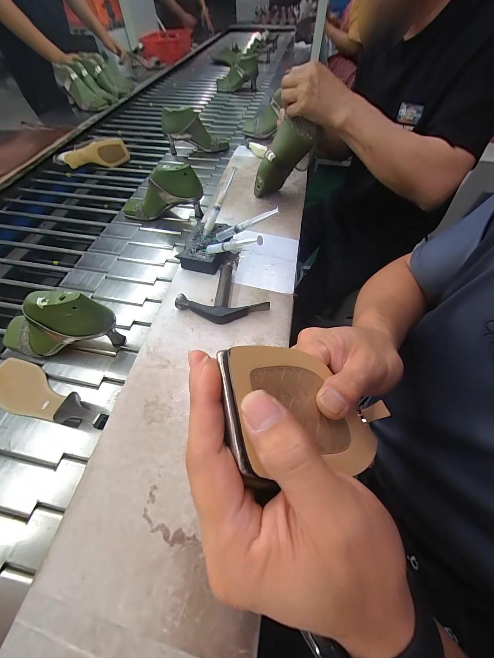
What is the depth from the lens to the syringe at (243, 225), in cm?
49.1
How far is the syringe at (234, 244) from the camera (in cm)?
45.4
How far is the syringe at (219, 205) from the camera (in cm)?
51.9
